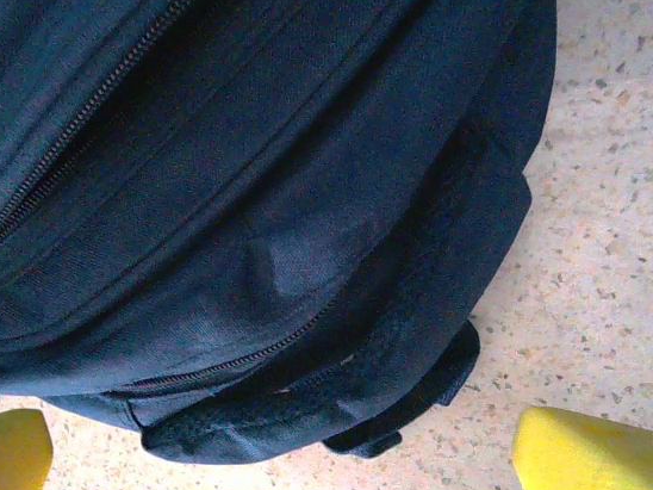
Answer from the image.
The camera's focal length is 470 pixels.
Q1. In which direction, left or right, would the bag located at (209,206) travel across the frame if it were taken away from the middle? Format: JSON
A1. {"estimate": "left"}

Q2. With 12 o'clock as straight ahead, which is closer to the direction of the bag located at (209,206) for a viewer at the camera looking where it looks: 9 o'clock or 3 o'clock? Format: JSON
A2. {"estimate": "9 o'clock"}

